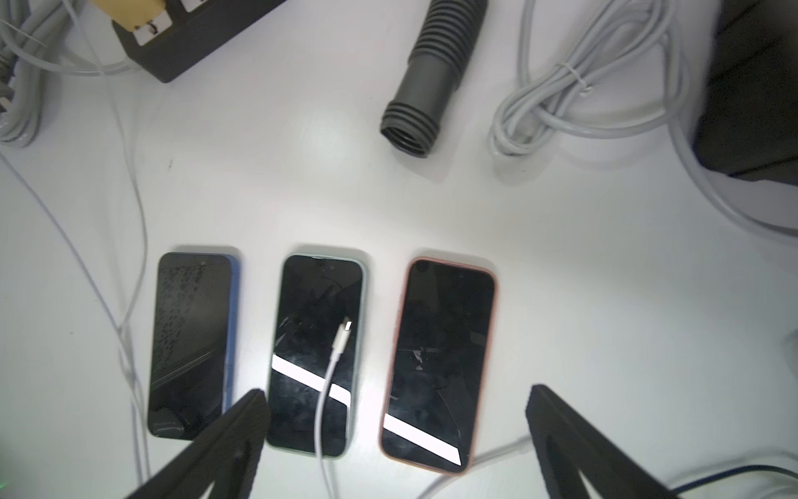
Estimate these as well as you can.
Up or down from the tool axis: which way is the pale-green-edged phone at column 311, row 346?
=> down
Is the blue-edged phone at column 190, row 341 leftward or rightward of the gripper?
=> left
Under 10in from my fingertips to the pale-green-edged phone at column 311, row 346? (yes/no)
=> yes
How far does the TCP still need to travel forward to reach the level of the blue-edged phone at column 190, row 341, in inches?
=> 4.6
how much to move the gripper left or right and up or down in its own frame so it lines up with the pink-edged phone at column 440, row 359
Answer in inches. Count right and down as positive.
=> (+1.4, +3.4)
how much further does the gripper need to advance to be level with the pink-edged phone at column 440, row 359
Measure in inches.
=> 3.9
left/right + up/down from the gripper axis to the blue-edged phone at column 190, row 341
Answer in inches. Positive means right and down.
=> (-7.0, +3.5)
